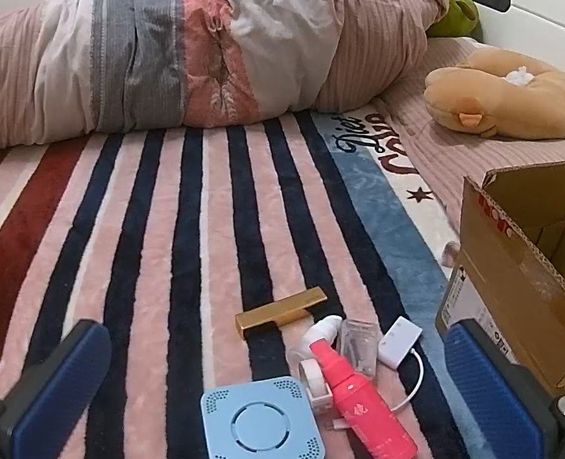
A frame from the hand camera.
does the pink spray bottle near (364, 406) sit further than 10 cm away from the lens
yes

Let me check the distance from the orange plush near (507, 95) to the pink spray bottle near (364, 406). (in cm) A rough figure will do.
~49 cm

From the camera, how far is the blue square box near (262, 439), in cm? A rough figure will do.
~25 cm

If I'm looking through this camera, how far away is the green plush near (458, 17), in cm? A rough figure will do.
~77 cm

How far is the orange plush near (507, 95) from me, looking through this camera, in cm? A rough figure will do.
~50 cm

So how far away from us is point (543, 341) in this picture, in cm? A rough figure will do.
~20 cm

